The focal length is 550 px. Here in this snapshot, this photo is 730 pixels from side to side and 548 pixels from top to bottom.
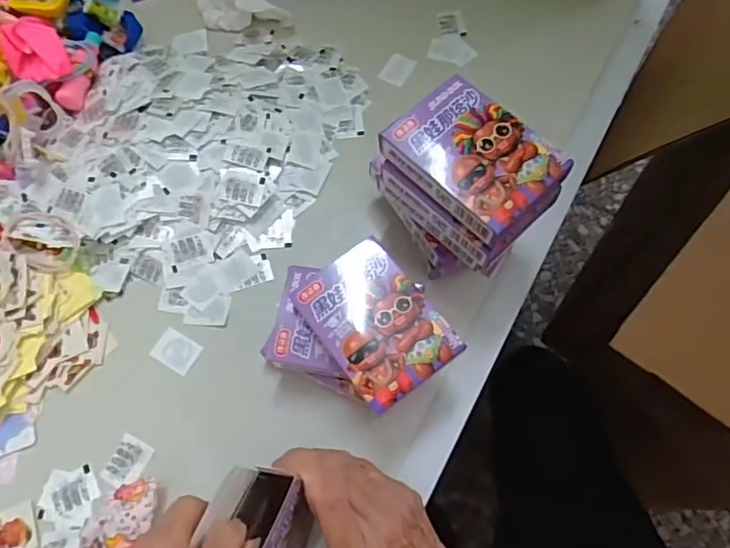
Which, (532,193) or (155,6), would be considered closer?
(532,193)

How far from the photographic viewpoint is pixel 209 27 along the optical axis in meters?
0.498

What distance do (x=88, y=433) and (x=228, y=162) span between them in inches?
8.46

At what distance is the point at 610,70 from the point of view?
46.6 cm

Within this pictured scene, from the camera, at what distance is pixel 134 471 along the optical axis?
0.360 meters

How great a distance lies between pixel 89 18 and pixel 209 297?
0.280m

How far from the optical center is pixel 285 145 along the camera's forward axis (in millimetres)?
430

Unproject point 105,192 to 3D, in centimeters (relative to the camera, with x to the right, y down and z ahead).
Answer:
(-19.4, -6.1, 40.8)

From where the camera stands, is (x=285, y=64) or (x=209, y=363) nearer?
(x=209, y=363)

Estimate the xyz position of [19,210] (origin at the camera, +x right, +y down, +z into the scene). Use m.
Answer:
(-0.262, -0.048, 0.414)

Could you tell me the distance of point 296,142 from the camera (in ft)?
1.441

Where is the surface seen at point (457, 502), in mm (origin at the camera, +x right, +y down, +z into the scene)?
(156, 386, 925)

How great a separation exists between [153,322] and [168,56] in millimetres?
228

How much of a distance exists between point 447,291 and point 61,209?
0.296m

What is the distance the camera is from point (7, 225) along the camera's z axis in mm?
405

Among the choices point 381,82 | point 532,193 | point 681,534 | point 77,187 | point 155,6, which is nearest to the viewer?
point 532,193

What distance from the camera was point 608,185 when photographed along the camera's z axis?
1.135 m

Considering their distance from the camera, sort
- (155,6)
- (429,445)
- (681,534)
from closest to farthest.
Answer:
1. (429,445)
2. (155,6)
3. (681,534)

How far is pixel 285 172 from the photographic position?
0.432 meters

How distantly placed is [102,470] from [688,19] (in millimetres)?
612

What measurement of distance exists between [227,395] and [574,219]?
93.3 cm

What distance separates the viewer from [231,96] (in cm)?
43.9

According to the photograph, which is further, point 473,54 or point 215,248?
point 473,54
